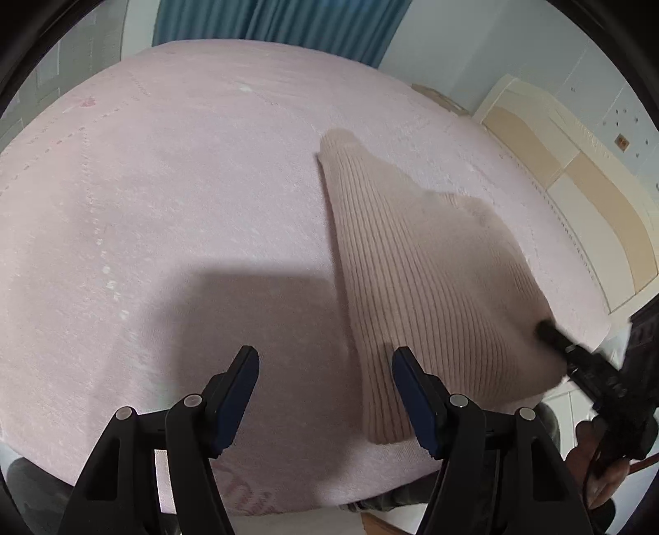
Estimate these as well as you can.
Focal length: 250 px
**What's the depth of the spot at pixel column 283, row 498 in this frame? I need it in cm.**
11.0 cm

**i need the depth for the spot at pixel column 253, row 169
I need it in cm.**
24.4 cm

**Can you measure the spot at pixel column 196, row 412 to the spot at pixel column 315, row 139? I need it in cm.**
35.6 cm

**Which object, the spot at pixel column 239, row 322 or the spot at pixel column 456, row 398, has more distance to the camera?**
the spot at pixel column 239, row 322

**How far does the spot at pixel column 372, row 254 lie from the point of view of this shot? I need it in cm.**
17.1 cm

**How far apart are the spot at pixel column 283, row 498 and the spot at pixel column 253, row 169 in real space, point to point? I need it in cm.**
28.8 cm

